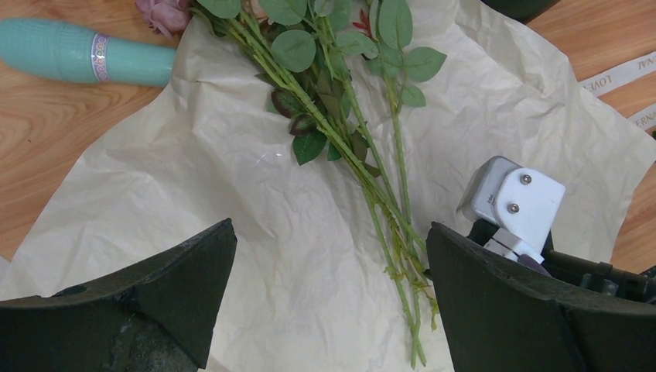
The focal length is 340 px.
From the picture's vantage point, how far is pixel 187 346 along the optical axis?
100mm

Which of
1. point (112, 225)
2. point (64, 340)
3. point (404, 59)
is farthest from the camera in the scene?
point (404, 59)

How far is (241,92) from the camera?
0.933 feet

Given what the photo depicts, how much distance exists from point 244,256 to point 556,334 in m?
0.255

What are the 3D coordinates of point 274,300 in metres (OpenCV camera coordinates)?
(-0.056, 0.104, 0.313)

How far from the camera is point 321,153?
0.317 metres

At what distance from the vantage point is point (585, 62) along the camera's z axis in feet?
1.317

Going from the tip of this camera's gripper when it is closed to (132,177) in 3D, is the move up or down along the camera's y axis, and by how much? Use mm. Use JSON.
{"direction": "up", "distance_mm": 26}

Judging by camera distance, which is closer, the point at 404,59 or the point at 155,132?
the point at 155,132

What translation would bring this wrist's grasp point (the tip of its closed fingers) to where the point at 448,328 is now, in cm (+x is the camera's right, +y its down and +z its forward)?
(4.3, 3.4, -2.8)

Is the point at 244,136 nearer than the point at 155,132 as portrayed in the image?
No

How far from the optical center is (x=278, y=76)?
0.902 ft

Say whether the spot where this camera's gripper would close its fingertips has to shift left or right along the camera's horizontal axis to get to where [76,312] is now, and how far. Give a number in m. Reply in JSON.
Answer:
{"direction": "left", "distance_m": 0.042}

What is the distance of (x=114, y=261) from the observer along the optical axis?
0.813ft

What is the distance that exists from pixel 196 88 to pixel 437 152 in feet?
0.782

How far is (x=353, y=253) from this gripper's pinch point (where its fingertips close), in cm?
18.8

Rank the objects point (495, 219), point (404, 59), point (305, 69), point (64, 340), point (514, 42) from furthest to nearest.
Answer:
point (514, 42) > point (404, 59) > point (305, 69) > point (495, 219) > point (64, 340)

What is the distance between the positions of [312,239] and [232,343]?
0.115m

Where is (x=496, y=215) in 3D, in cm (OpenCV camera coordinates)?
(8.9, 1.4, 18.2)

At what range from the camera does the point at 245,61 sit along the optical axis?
0.276 metres

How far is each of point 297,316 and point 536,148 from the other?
0.306 m

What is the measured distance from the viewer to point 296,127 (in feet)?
1.016

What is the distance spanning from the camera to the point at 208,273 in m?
0.116

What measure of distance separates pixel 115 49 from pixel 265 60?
113 mm

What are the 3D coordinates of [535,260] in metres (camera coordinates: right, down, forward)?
(0.109, 0.038, 0.179)

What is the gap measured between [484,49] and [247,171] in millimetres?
278
